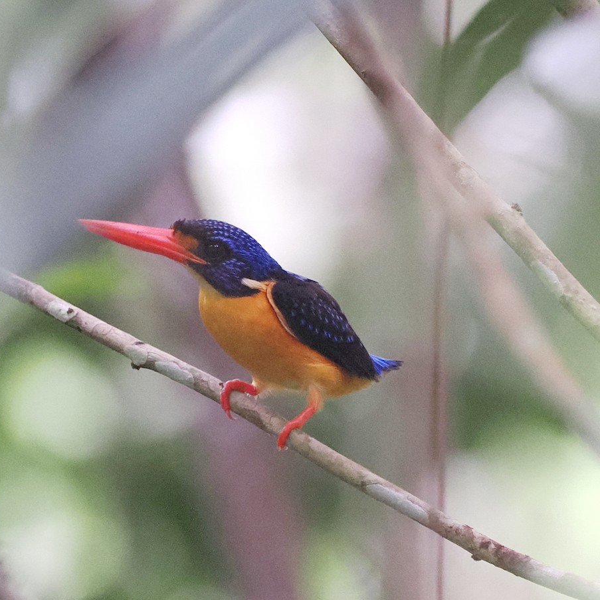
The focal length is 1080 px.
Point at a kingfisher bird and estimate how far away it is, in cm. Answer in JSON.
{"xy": [261, 313], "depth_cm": 31.3}
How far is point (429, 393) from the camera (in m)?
0.344
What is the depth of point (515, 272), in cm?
32.8
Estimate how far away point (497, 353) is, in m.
0.334
